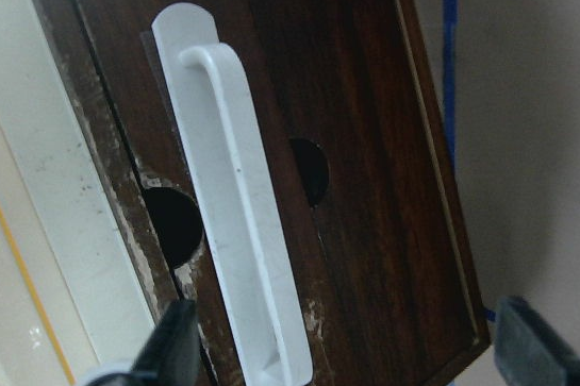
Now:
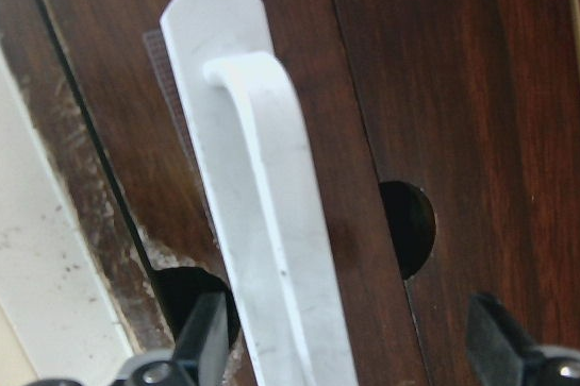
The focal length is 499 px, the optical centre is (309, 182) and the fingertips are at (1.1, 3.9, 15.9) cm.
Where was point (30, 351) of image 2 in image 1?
[55, 248]
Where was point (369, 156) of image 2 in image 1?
[282, 120]
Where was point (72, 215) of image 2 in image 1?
[90, 148]
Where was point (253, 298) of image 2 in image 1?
[213, 208]
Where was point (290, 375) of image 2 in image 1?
[239, 266]
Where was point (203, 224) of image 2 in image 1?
[178, 158]
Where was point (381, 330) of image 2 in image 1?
[298, 242]
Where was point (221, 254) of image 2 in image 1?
[190, 178]
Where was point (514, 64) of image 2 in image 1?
[370, 68]
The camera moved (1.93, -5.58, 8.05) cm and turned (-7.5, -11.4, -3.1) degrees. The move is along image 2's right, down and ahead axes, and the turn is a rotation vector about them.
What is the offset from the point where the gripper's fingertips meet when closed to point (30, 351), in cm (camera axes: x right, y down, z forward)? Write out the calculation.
In image 1: (55, 248)
Lens distortion: small
Without the rotation = (55, 248) rotated by (7.5, 11.4, 3.1) degrees = (170, 170)
Parallax in y = 170 - 351 = -181 px
Pixels from centre = 170 - 182 = -12 px
Depth = (focal length * move down - pixels from centre * move ahead) / parallax = (499 * (-5.58) - (-12) * 8.05) / (-181) = (-2784.42 - (-96.6)) / (-181) = -2687.82 / (-181) = 14.8 cm
Right of the camera = (x - centre x) * depth / focal length = (30 - 309) * 14.8 / 499 = -8.3 cm
Down from the camera = (y - centre y) * depth / focal length = (351 - 182) * 14.8 / 499 = 5.0 cm
Offset = (right, down, depth) - fingertips = (-8.3, 5.0, 14.8) - (1.1, 3.9, 15.9) = (-9.4, 1.1, -1.1) cm
Is that point where the fingertips would close? no
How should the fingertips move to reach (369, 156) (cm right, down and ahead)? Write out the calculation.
In image 1: (282, 120)
Lens distortion: small
Without the rotation = (282, 120) rotated by (7.5, 11.4, 3.1) degrees = (388, 52)
Parallax in y = 52 - 156 = -104 px
Pixels from centre = 52 - 182 = -130 px
Depth = (focal length * move down - pixels from centre * move ahead) / parallax = (499 * (-5.58) - (-130) * 8.05) / (-104) = (-2784.42 - (-1046.5)) / (-104) = -1737.92 / (-104) = 16.7 cm
Right of the camera = (x - centre x) * depth / focal length = (369 - 309) * 16.7 / 499 = 2.0 cm
Down from the camera = (y - centre y) * depth / focal length = (156 - 182) * 16.7 / 499 = -0.9 cm
Offset = (right, down, depth) - fingertips = (2.0, -0.9, 16.7) - (1.1, 3.9, 15.9) = (0.9, -4.8, 0.8) cm
Is that point where the fingertips would close? no
